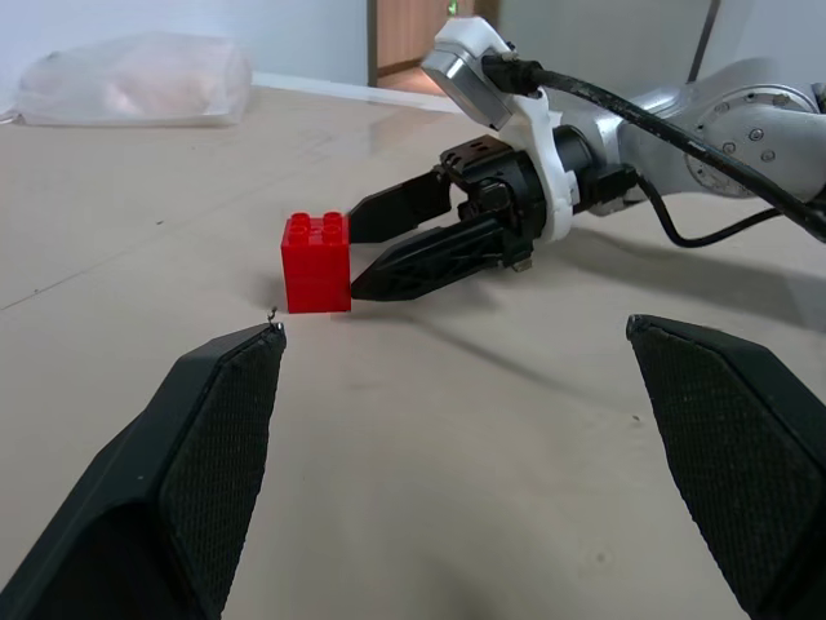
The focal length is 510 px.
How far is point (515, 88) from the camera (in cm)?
21.2
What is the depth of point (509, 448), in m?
0.187
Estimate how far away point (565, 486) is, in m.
0.173
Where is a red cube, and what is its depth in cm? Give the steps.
Location: (318, 262)
Edge pixels: (315, 217), (315, 311)
Size in the image = 311 - 217 = 94 px
Real size: about 4.8 cm
Depth = focal length * real size / size in the image = 510 * 4.8 / 94 = 26.0 cm
